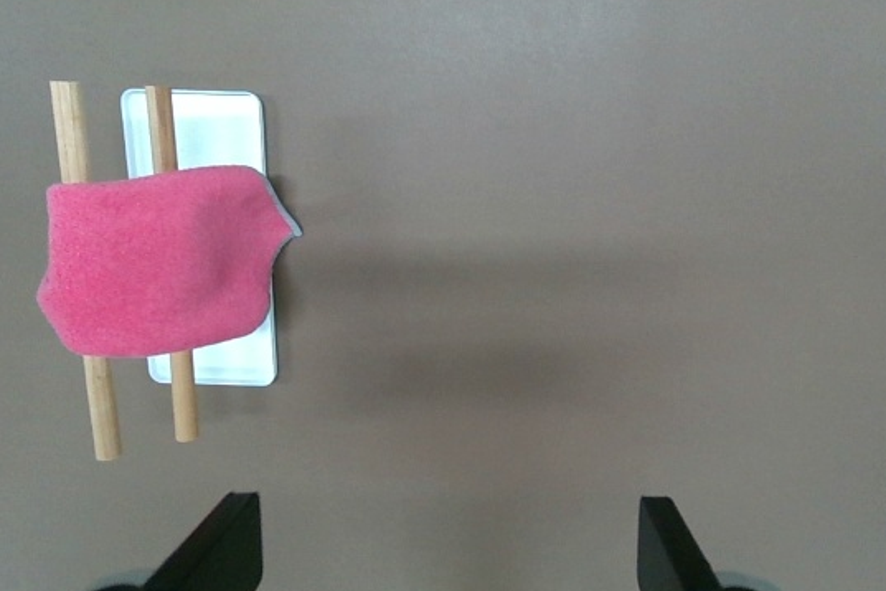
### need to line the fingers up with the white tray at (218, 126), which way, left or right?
The white tray at (218, 126)? left.

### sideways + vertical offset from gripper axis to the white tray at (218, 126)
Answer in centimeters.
Shift 20.2 cm left and 14.1 cm up.

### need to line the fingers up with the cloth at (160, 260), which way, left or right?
The cloth at (160, 260)? left.

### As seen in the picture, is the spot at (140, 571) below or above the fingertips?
In the picture, the spot at (140, 571) is below the fingertips.

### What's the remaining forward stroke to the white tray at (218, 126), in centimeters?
Estimated 34.0 cm.

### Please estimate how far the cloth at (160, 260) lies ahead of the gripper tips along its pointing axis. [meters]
About 0.236 m.

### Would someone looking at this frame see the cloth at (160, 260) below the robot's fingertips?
No.

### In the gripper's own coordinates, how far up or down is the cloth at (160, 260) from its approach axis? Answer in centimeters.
Shift 4.6 cm up.

